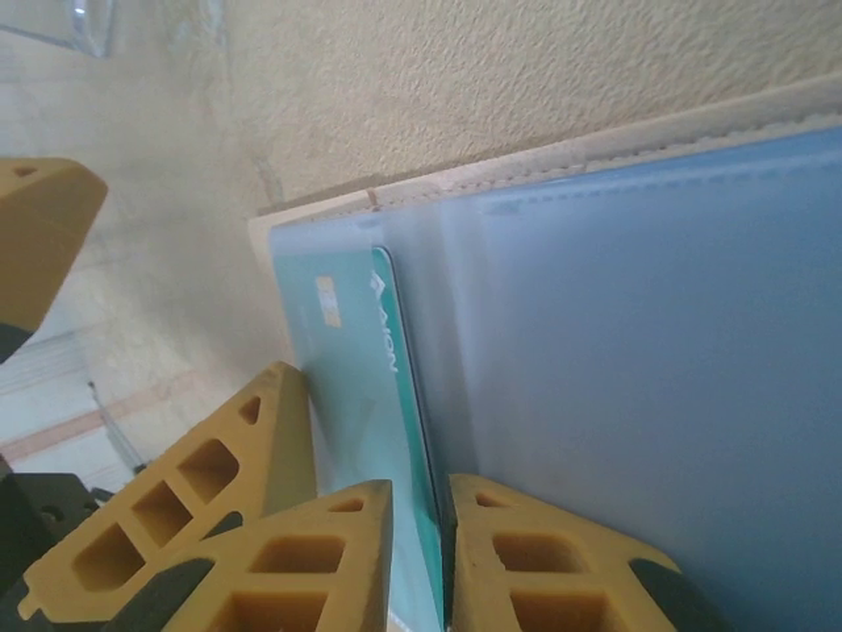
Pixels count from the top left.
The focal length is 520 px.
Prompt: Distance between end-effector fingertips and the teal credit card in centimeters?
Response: 4.4 cm.

